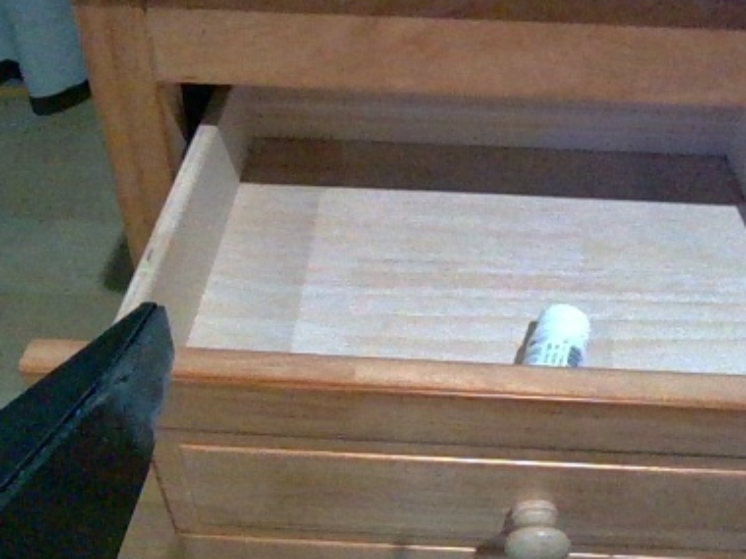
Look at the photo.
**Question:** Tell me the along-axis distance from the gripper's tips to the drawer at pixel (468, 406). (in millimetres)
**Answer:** 118 millimetres from the fingertips.

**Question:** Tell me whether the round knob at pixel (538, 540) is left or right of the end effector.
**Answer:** Going by the photo, right.

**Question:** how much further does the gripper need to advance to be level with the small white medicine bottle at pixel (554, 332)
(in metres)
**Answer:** 0.224 metres forward.

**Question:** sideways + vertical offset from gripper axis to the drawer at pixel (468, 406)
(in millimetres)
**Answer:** In the gripper's own frame, pointing the fingers straight at the drawer at pixel (468, 406) calls for a shift of 12 millimetres right and 137 millimetres down.

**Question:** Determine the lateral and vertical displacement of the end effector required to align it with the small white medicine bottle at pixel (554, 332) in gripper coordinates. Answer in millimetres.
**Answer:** To center the small white medicine bottle at pixel (554, 332) on the tool axis, the gripper moves 64 millimetres right and 197 millimetres down.

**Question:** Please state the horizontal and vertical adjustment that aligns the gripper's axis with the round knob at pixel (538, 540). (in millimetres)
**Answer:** The in-plane displacement from the gripper axis to the round knob at pixel (538, 540) amounts to 41 millimetres right and 203 millimetres down.

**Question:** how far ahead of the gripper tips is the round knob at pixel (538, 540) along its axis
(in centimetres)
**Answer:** Around 11.2 centimetres forward.

